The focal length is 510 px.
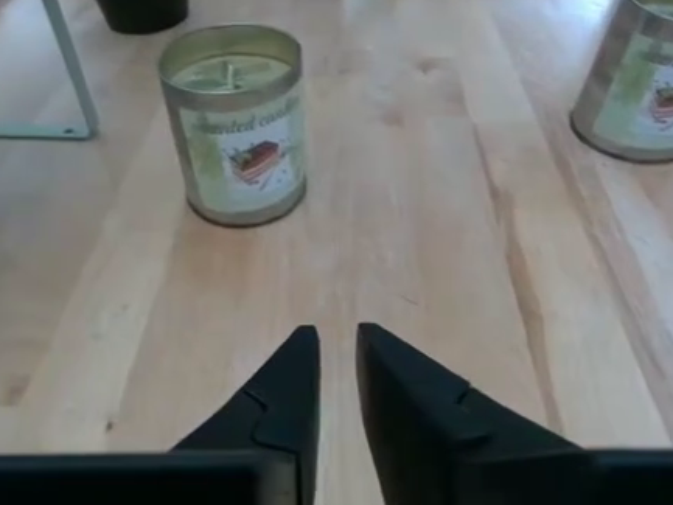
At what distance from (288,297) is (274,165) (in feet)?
0.234

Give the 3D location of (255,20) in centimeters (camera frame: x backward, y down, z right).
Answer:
(-48.3, -22.5, -8.0)

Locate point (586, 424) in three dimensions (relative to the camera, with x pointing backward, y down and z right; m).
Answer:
(-0.224, 0.073, 0.105)

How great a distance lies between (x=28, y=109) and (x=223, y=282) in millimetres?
249

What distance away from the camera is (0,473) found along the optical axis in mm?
33

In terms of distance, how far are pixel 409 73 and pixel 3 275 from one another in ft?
1.089

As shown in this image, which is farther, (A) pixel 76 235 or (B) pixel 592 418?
(A) pixel 76 235

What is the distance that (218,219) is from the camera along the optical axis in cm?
29.0

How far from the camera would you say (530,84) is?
411mm

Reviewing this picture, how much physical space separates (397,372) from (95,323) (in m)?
0.213

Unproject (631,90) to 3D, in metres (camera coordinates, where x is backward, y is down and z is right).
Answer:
(-0.319, -0.097, 0.175)

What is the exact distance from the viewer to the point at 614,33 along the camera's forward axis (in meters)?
0.319

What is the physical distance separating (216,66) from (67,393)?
18.4 cm

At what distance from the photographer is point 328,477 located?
0.666ft

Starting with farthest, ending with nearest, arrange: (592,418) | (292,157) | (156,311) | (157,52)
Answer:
(157,52)
(292,157)
(156,311)
(592,418)

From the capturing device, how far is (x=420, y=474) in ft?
0.229

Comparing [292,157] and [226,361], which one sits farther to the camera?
[292,157]

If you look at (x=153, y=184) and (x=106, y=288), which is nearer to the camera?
(x=106, y=288)

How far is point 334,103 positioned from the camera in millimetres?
388

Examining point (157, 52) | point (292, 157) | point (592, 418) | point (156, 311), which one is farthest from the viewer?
point (157, 52)

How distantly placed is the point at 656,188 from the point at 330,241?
0.678ft

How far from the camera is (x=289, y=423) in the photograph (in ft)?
0.210

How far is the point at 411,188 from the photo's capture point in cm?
32.4
